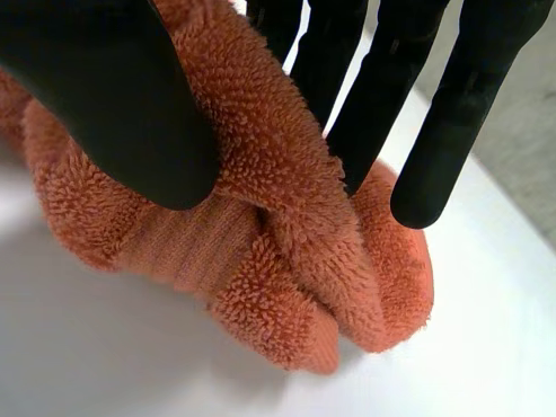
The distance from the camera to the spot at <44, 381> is 12.7 cm.
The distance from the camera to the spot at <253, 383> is 17.0 cm.
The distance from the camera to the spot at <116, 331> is 14.8 cm.
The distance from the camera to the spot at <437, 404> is 23.3 cm.
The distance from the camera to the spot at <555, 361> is 36.4 cm.
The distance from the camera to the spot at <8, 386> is 12.1 cm.
